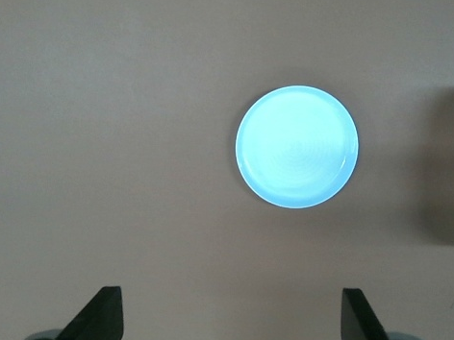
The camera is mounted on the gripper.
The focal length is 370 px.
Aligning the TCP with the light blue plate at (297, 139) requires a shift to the right.
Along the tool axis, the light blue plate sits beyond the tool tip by 42 centimeters.
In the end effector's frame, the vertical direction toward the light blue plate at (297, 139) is up.
